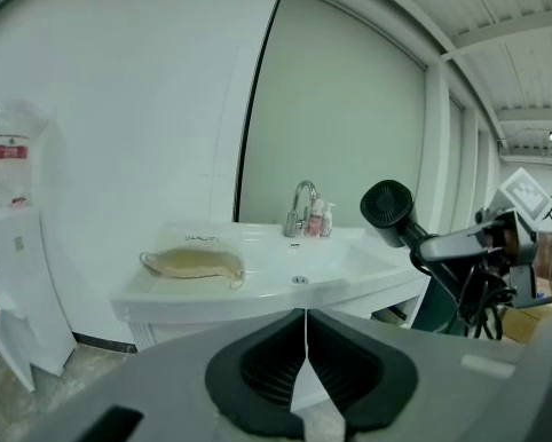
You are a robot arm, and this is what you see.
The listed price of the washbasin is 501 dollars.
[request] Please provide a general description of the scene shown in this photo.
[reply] The photo shows a white washbasin set against pale walls and panels, with toiletries at its back and a beige item with looped ends resting on its left side. A dark device with a round grille and a second mechanical assembly with cables appear on the right. Black gripper fingers are visible in the foreground.
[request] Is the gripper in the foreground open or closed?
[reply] Closed, or very nearly so.
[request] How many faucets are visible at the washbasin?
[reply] There is one faucet visible at the washbasin.
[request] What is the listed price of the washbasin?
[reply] The listed price of the washbasin is 501 dollars.
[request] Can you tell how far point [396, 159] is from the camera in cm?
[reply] 110.3 cm
